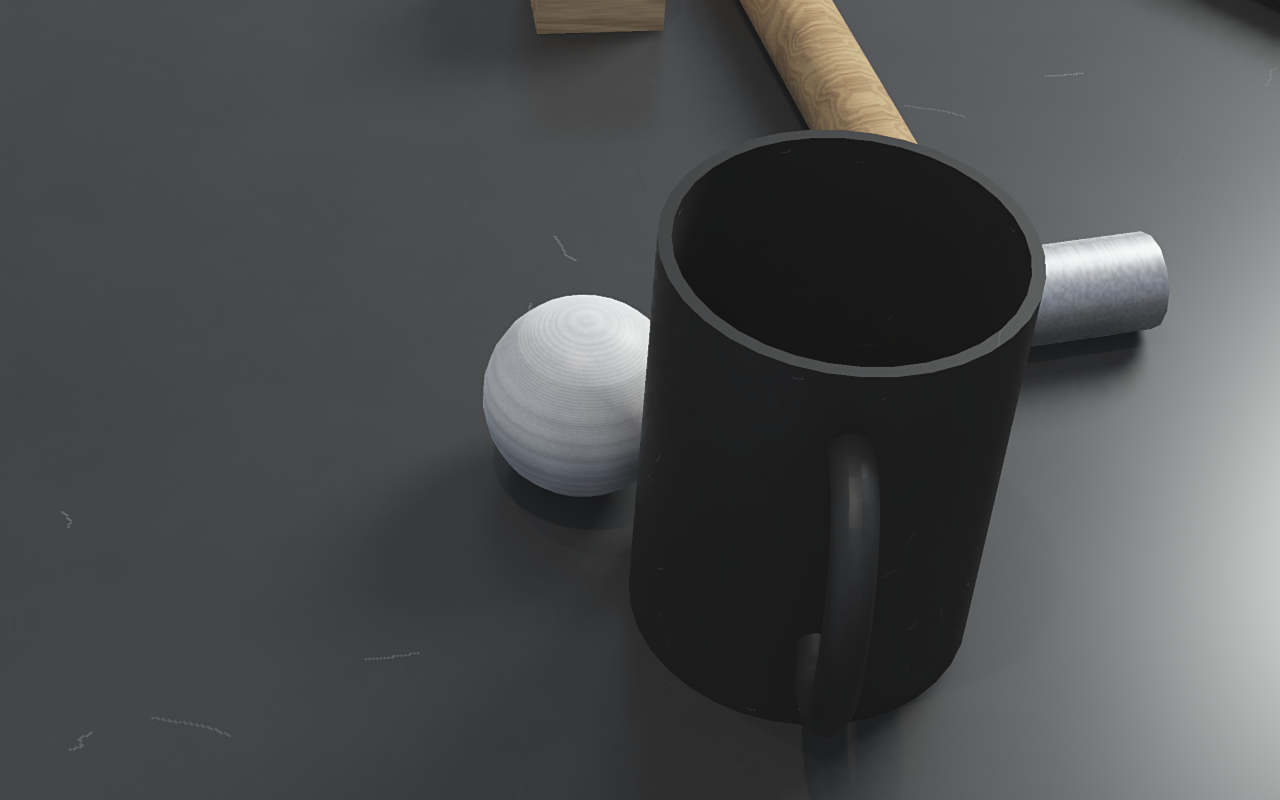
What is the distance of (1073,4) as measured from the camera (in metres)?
0.761

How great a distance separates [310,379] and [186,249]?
0.064 meters

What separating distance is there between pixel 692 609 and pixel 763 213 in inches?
3.58

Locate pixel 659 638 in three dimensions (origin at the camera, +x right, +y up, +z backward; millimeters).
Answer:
(5, -55, -540)

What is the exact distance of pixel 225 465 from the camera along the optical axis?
0.583 metres

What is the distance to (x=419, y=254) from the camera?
648mm

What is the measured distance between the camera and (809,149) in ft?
1.701

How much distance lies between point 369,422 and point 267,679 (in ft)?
0.289

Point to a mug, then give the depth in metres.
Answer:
[819,432], 0.470 metres

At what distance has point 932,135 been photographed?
703mm

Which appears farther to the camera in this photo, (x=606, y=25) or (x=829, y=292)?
(x=606, y=25)

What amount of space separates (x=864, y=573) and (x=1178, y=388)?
20.2 centimetres

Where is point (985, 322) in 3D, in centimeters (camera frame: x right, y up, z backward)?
(7.8, 1.7, -52.3)

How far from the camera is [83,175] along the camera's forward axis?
66.5 centimetres

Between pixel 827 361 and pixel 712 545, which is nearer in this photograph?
pixel 712 545

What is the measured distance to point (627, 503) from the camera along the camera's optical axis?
22.89 inches

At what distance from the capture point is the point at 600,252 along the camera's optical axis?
0.653 m
